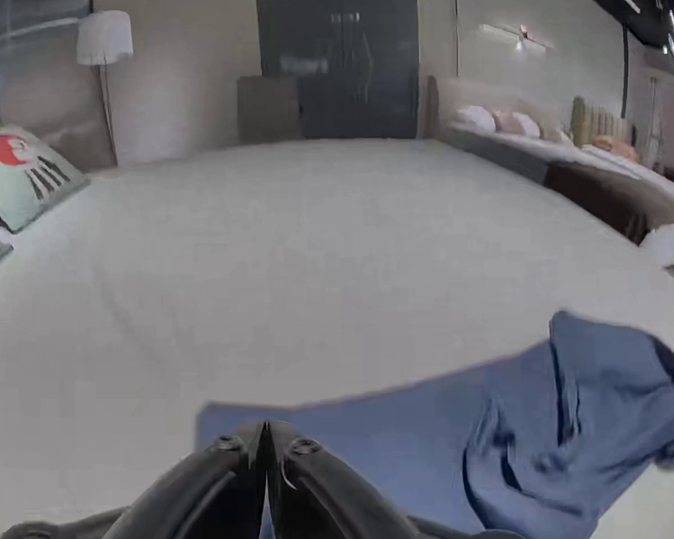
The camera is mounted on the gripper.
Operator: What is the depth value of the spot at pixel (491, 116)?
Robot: Approximately 8 ft.
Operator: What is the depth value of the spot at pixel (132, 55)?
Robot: Approximately 6 ft.
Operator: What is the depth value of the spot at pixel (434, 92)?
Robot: Approximately 9 ft.
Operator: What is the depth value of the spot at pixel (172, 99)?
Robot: Approximately 7 ft.
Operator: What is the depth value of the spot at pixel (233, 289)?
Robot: Approximately 1 ft.
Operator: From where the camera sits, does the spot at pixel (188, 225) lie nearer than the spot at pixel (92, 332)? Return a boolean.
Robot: false
